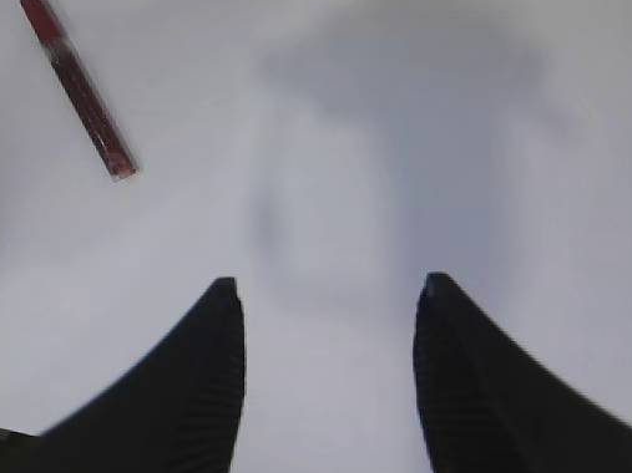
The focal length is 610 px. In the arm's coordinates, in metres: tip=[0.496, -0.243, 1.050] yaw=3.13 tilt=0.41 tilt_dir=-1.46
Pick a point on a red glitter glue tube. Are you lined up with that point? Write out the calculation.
Red glitter glue tube: pixel (95, 118)
Where the gripper would land: (339, 197)
Offset right in the image ≈ -0.151 m
Offset up in the image ≈ 0.049 m
Image right, in the arm's axes = (cos(yaw), sin(yaw)) = (cos(3.13), sin(3.13)) = (-1.000, 0.012)
Image up, in the arm's axes = (-sin(yaw), cos(yaw)) = (-0.012, -1.000)
Move = offset right * image right + offset up * image up = -0.151 * (-1.000, 0.012) + 0.049 * (-0.012, -1.000) = (0.150, -0.051) m
Target = tip + move = (0.496, -0.243) + (0.150, -0.051) = (0.646, -0.294) m
Length of the move = sqrt(0.150^2 + (-0.051)^2) = 0.158 m
Lined up (within 0.02 m)? 0.158 >= 0.02, so no
